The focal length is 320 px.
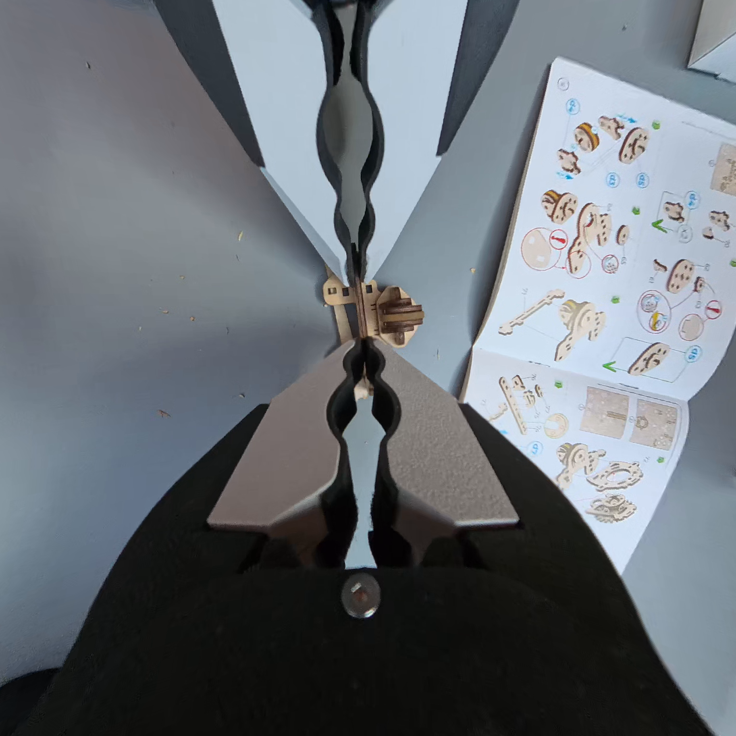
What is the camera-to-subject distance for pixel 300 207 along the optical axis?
0.118 m

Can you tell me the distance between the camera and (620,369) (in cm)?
18.9

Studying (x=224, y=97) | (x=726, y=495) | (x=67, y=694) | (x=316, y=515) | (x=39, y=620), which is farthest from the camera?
(x=726, y=495)

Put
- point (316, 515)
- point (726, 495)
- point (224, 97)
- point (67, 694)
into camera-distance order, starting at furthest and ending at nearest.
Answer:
1. point (726, 495)
2. point (224, 97)
3. point (316, 515)
4. point (67, 694)

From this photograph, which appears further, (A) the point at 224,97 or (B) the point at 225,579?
(A) the point at 224,97

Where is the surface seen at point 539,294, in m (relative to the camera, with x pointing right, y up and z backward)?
(0.090, 0.038, -0.172)

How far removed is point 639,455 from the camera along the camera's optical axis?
196mm

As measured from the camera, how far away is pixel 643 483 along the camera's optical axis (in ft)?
0.658

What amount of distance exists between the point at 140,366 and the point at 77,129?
0.370ft

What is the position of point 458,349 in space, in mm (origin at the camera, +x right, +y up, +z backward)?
(50, 10, -183)

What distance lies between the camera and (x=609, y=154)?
0.566 ft

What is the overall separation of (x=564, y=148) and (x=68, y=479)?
0.313 m

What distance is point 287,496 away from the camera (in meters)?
0.069

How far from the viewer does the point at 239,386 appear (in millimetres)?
174

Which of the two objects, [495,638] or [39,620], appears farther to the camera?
[39,620]

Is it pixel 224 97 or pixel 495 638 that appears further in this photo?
pixel 224 97

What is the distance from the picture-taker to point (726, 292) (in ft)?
0.602

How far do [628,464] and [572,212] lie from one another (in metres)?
0.151

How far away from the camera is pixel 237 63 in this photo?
8.6 centimetres

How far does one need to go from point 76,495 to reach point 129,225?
0.144m

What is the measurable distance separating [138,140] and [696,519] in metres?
0.389

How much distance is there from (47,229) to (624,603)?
243 mm

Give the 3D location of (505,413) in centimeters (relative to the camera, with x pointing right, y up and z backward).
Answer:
(7.7, -2.6, -18.4)
